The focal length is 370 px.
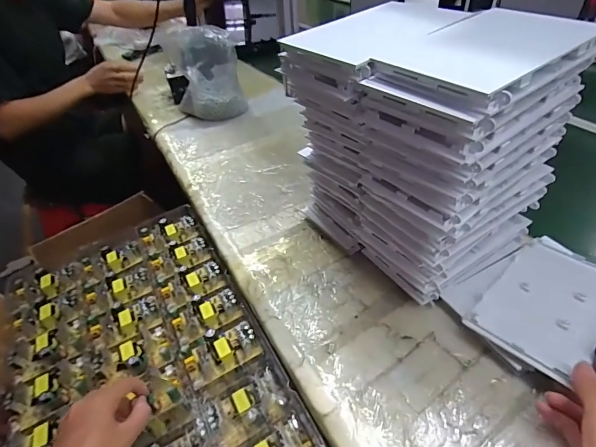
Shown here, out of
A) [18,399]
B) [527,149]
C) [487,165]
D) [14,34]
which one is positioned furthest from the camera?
[14,34]

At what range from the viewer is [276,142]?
825 millimetres

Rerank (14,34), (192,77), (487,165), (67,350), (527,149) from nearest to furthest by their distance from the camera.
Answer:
(487,165) < (527,149) < (67,350) < (192,77) < (14,34)

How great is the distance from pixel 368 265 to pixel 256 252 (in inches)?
7.12

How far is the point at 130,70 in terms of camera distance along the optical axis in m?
1.096

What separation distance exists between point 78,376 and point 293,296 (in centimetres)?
31.9

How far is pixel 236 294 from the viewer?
0.565 meters

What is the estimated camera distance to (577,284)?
1.507 feet

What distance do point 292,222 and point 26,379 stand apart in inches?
17.98

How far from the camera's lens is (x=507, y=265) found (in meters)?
0.496

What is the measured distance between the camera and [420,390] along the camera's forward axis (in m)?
0.411

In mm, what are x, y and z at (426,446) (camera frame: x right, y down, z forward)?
(130, 226, 371)

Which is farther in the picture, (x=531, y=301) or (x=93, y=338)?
(x=93, y=338)

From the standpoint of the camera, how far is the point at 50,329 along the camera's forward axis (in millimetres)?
581

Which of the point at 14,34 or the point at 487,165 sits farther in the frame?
the point at 14,34

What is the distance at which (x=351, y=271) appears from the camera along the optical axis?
545 millimetres

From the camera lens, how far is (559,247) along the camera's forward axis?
1.666 ft

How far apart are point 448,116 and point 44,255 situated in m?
1.063

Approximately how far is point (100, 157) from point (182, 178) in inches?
31.27

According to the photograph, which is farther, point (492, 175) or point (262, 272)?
point (262, 272)

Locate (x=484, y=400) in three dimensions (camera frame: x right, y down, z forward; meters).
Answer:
(0.204, 0.193, 0.401)

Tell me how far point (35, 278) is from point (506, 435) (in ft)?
2.415

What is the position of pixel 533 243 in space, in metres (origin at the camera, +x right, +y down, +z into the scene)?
(0.332, 0.029, 0.517)
